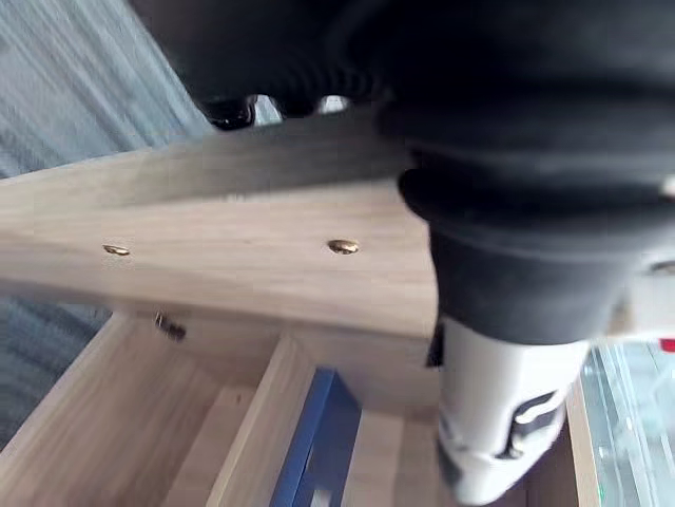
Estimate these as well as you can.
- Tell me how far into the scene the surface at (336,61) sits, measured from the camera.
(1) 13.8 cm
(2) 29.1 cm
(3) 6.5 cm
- 3
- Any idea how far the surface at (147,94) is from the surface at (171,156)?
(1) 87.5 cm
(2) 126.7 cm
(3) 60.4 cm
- 1
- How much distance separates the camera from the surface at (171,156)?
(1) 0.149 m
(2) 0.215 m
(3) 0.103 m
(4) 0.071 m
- 3
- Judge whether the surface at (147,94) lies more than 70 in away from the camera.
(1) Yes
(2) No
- 2
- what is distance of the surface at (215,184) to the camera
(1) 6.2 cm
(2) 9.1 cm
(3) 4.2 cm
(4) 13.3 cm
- 2
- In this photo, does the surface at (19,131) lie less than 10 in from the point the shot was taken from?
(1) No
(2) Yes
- 1
